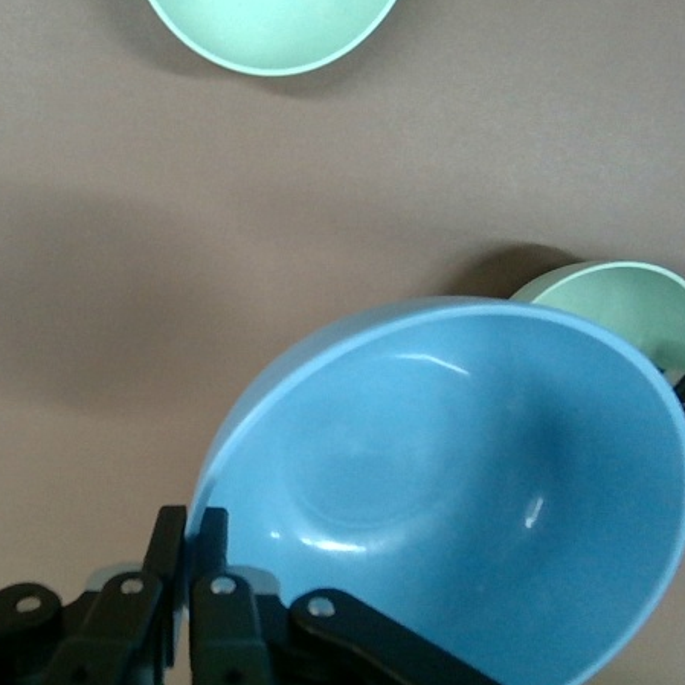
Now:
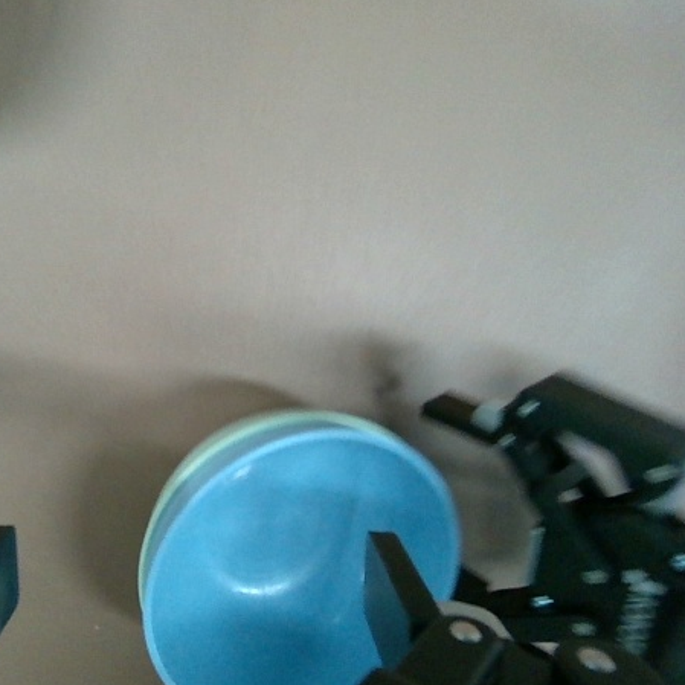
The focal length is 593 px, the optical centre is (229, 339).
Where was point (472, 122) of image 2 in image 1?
out of view
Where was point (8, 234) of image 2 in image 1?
[377, 153]
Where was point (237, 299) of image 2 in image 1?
[537, 184]
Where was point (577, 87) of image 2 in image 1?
out of view
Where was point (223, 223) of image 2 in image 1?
[530, 126]
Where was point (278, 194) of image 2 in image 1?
[573, 97]
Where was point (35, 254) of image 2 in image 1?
[395, 165]
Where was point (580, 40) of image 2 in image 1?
out of view
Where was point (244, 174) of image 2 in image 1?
[548, 85]
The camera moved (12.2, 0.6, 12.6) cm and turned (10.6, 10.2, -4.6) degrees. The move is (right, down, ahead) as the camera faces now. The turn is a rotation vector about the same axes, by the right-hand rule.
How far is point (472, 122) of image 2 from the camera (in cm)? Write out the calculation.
Match in image 1: out of view, so can't triangulate
Depth by eye ≈ 28.1 cm
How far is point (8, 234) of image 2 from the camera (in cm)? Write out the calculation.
Match in image 1: (377, 153)
Lens distortion: small
Corrected for the turn = (377, 153) rotated by (-10.6, -10.2, 4.6) degrees = (274, 279)
Parallax in x = 274 − 8 = 266 px
Pixels from centre = 274 − 229 = 45 px
Depth = (focal length × move right − pixels from centre × move ahead) ÷ parallax = (593 × 12.2 − 45 × 12.6) ÷ 266 = (7234.6 − 567) ÷ 266 = 6667.6 ÷ 266 = 25.1 cm
